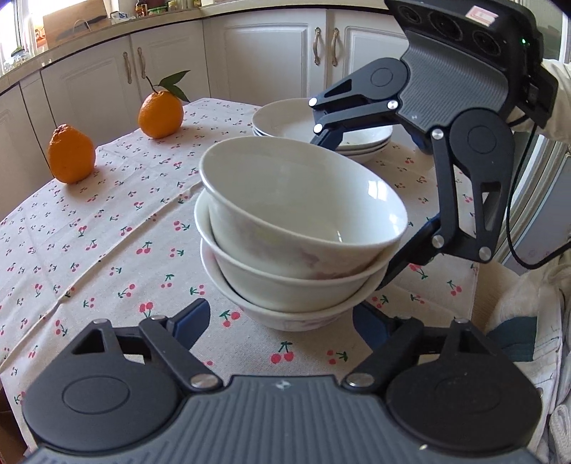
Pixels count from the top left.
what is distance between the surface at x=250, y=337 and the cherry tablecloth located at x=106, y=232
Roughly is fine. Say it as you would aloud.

Eight inches.

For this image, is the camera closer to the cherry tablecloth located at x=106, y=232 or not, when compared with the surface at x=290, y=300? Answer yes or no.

No.

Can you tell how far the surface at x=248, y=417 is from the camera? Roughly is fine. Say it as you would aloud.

Two inches.

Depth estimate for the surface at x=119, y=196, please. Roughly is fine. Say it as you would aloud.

Eleven inches.

